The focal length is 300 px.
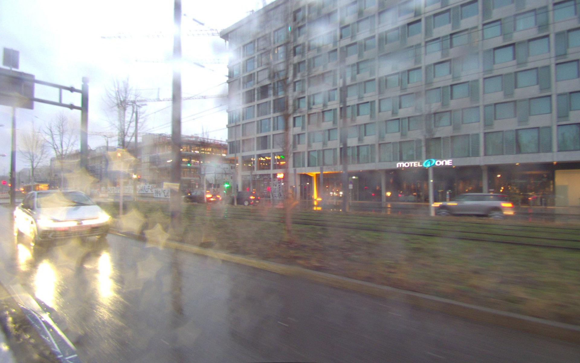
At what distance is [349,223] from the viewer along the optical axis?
37.8ft

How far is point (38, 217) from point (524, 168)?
38507 millimetres

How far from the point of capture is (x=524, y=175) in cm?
3090

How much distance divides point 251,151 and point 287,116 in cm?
5136

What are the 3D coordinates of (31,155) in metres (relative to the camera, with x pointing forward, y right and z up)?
(26.82, -22.64, 2.15)

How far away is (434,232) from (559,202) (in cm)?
2998

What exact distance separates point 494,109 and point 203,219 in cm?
3172

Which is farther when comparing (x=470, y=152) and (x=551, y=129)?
(x=470, y=152)

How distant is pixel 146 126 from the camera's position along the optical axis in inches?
567

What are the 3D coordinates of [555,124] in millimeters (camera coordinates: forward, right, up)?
(27697, 24775, 5005)

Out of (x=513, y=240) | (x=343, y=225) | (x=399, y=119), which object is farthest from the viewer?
(x=399, y=119)

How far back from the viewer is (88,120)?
55.5 ft

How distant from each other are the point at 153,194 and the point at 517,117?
68.4m

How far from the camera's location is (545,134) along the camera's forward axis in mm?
28225

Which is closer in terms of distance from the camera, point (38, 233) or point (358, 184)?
point (38, 233)

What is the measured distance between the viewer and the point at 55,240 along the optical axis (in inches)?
330

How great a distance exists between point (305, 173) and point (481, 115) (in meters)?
23.6

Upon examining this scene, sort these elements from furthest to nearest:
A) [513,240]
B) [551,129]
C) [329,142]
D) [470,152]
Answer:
[329,142], [470,152], [551,129], [513,240]

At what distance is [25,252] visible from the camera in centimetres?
750

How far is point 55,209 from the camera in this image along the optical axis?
822 cm

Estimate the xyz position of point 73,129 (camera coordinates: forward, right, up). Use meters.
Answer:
(20.71, -14.55, 3.40)

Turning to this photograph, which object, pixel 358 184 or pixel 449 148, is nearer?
pixel 449 148

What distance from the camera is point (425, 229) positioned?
9454 mm
